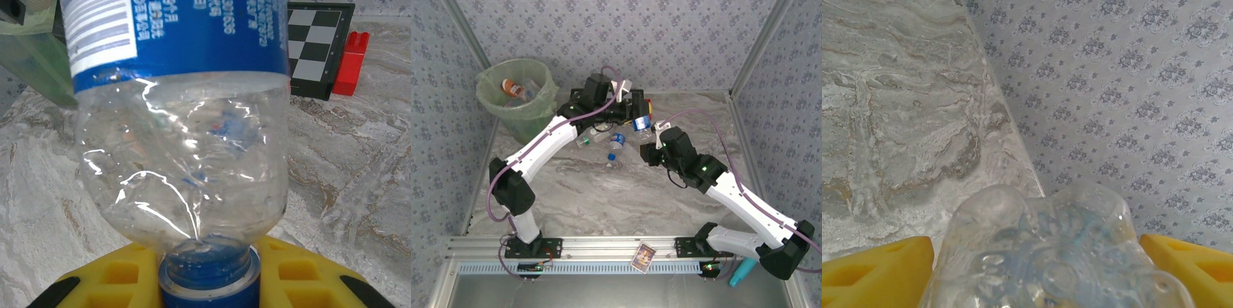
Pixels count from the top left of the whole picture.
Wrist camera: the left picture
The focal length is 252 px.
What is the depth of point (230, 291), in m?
0.061
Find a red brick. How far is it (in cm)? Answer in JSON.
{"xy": [356, 55], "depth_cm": 38.8}
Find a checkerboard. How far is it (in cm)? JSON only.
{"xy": [318, 48], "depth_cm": 39.9}
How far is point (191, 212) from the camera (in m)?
0.061
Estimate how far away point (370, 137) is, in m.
0.353
